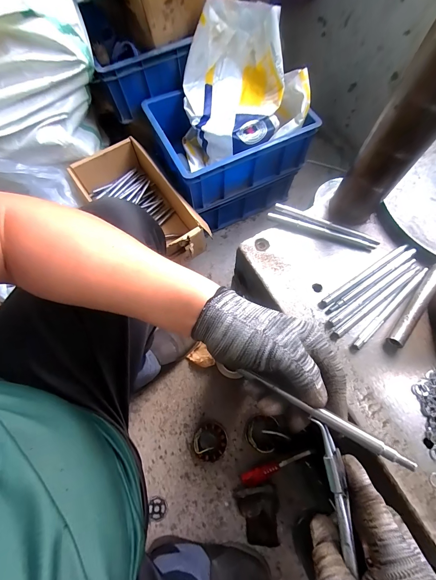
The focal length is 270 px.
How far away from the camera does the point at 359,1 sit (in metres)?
0.759

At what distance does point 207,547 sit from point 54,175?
3.164 ft

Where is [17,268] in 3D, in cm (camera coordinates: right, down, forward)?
(-20.3, -2.2, 28.6)

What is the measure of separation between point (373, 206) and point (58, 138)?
73.1cm

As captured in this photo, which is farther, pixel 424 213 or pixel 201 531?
pixel 201 531

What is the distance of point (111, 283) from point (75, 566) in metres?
0.241

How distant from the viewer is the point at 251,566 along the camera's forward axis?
59.1 cm

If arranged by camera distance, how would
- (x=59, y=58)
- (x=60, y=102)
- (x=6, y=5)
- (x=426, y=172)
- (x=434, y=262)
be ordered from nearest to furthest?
(x=434, y=262) → (x=426, y=172) → (x=6, y=5) → (x=59, y=58) → (x=60, y=102)

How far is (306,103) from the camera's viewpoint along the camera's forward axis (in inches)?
26.55

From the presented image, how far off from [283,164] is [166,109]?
354mm

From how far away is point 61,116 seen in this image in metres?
0.672

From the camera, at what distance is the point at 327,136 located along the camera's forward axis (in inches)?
42.22

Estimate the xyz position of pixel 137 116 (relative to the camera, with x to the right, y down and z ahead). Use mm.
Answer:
(-212, -461, 738)

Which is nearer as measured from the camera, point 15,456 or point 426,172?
point 15,456

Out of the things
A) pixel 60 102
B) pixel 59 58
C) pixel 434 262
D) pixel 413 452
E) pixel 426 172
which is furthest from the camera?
pixel 60 102

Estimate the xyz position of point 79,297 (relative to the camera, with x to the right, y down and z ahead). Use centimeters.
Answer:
(-14.8, 0.8, 30.0)

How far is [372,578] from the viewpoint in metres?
0.183

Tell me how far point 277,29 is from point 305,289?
2.210 ft

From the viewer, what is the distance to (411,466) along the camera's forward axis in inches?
7.60

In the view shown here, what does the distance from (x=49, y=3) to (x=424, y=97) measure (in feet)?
2.378

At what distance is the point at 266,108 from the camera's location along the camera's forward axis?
0.726 m

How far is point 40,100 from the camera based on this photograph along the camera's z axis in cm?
61.5

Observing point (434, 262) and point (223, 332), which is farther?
point (434, 262)
